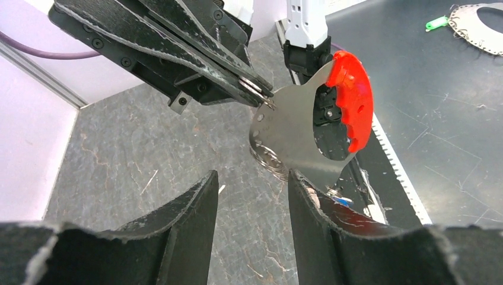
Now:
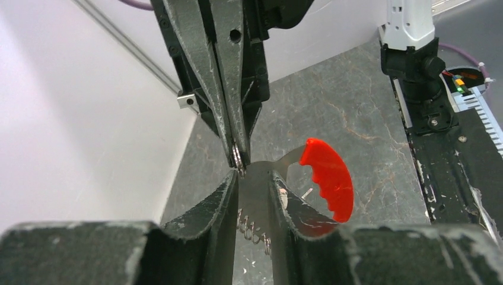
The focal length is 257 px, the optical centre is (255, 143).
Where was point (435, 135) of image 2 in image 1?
[330, 125]
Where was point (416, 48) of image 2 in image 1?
[314, 46]
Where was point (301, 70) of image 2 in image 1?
hidden
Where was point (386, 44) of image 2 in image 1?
[288, 40]
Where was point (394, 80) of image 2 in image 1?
[293, 73]
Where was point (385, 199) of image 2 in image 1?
hidden
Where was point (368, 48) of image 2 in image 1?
[267, 42]
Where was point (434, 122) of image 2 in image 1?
[329, 113]
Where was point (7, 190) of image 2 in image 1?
out of view
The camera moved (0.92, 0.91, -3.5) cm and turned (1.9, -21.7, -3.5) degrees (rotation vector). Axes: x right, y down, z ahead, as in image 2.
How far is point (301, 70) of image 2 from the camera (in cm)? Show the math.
Same point in image 1: hidden, so can't triangulate
Depth by eye ≈ 82.9 cm
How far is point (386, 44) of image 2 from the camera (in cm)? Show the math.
Same point in image 1: (288, 40)
Lens distortion: small
Corrected for the turn = (288, 40) rotated by (-1.9, 21.7, 3.5) degrees = (403, 42)
Shift in x = 403 − 386 = 17 px
Pixels from centre = 403 − 255 = 148 px
Depth = (focal length × move right − pixels from centre × move ahead) ÷ shift = (257 × 0.92 − 148 × (-3.5)) ÷ 17 = (236.44 − (-518)) ÷ 17 = 754.44 ÷ 17 = 44.4 cm
